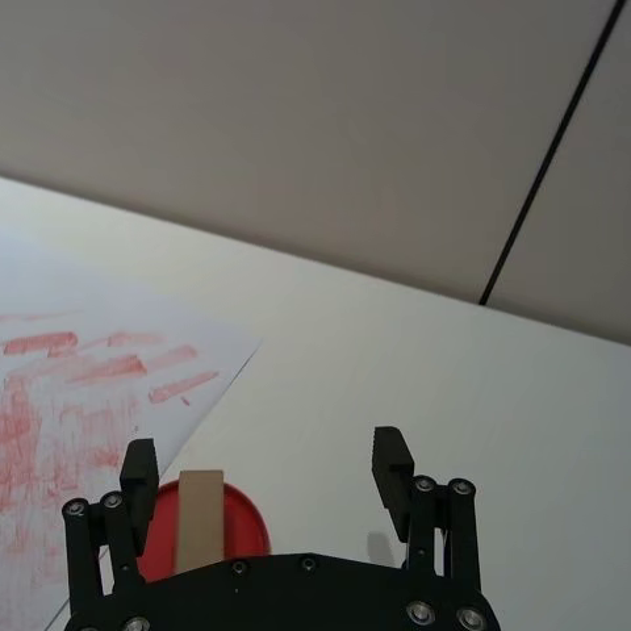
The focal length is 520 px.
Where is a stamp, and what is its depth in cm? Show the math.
Pixel: (201, 517)
Edges: (178, 521), (222, 521)
Apparent span = 222 - 178 = 44 px
Real span ≈ 1.9 cm
Distance from the camera = focal length * real span / apparent span = 520 * 1.9 / 44 = 22.5 cm
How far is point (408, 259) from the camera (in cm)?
35.8
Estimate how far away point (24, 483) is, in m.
0.26
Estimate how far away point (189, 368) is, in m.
0.31
